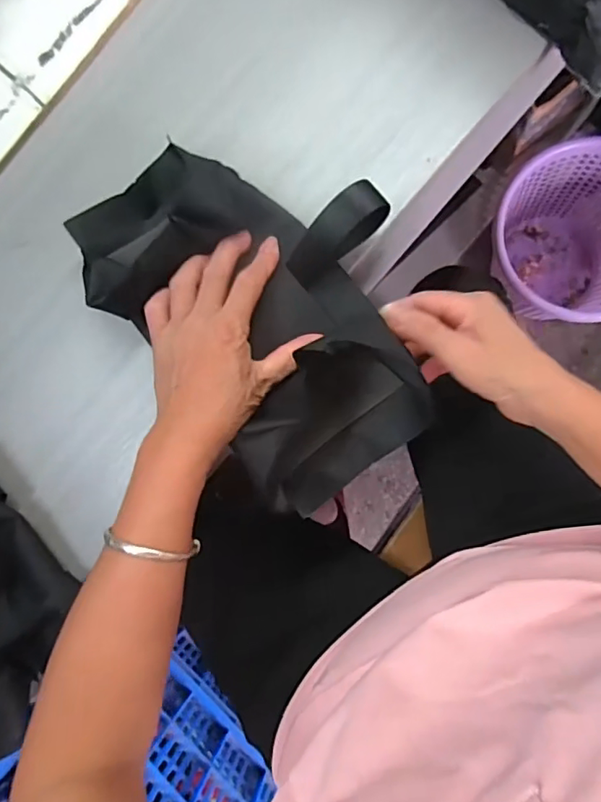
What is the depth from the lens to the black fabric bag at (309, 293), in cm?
40.1
